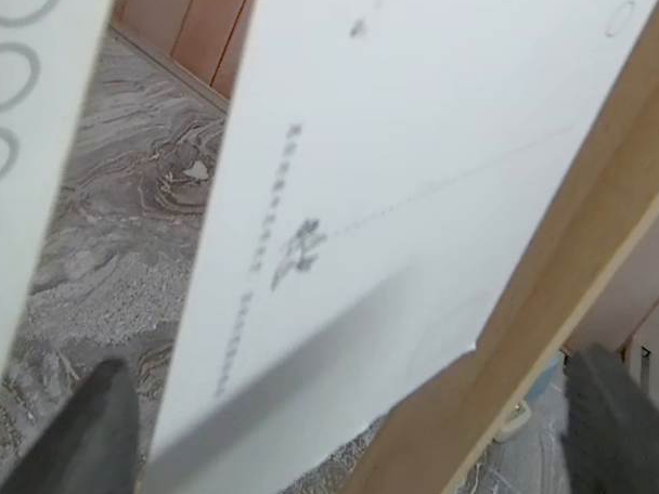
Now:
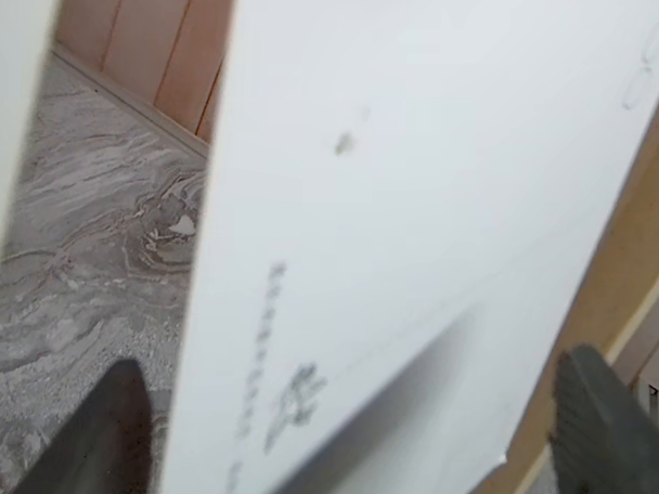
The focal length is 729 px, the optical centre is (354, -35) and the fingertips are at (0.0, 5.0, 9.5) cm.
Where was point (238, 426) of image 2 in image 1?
[252, 261]
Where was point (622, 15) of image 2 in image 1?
out of view
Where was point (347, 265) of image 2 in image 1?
[353, 138]
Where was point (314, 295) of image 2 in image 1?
[323, 160]
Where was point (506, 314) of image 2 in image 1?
[487, 210]
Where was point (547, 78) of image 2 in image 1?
[547, 6]
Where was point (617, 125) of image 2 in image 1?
[598, 50]
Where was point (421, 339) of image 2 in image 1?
[411, 216]
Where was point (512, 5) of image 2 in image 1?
out of view
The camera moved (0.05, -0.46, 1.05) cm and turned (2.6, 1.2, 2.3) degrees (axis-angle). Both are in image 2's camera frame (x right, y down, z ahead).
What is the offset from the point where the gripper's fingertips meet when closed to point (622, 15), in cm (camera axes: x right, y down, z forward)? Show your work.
In image 1: out of view, so can't triangulate
Estimated depth ≈ 10.1 cm
Right of the camera = (x − centre x) × depth ÷ focal length = (622 − 354) × 10.1 ÷ 729 = 3.7 cm
Down from the camera = (y − centre y) × depth ÷ focal length = (15 − (-35)) × 10.1 ÷ 729 = 0.7 cm
Offset = (right, down, depth) − fingertips = (3.7, 0.7, 10.1) − (0.0, 5.0, 9.5) = (3.7, -4.3, 0.6) cm
Between the fingers? no
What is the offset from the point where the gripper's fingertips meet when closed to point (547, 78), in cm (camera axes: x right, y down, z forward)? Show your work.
In image 1: (547, 6)
Lens distortion: small
Without the rotation = (547, 6) rotated by (-2.6, -1.2, -2.3) degrees = (534, 32)
Parallax in y = 32 − 78 = -46 px
Pixels from centre = 32 − (-35) = 67 px
Depth = (focal length × move down − pixels from centre × move ahead) ÷ parallax = (729 × (-0.46) − 67 × 1.05) ÷ (-46) = (-335.34 − 70.35) ÷ (-46) = -405.69 ÷ (-46) = 8.8 cm
Right of the camera = (x − centre x) × depth ÷ focal length = (547 − 354) × 8.8 ÷ 729 = 2.3 cm
Down from the camera = (y − centre y) × depth ÷ focal length = (78 − (-35)) × 8.8 ÷ 729 = 1.4 cm
Offset = (right, down, depth) − fingertips = (2.3, 1.4, 8.8) − (0.0, 5.0, 9.5) = (2.3, -3.6, -0.7) cm
Between the fingers? no
